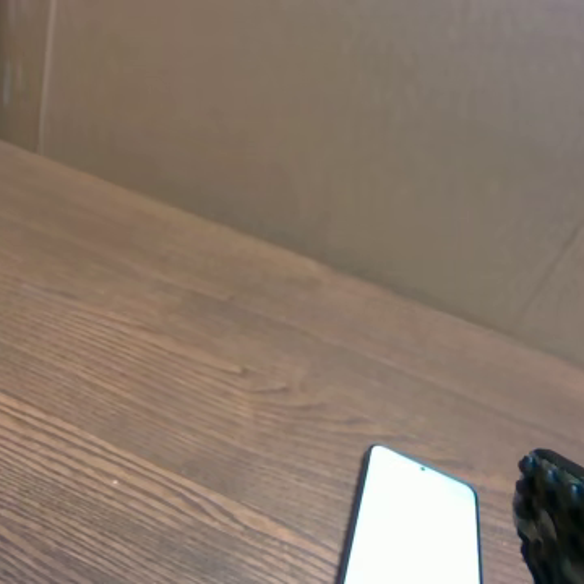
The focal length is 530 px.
Left/right offset of the phone at pixel (412, 545) with respect to the end effector? [centimeters] Round it. Tell me briefly.
Just about 10 centimetres to the right.

Question for the scene: gripper goes 20 centimetres ahead in its facing direction — is the phone at pixel (412, 545) still beyond it? Reply YES or NO.
NO

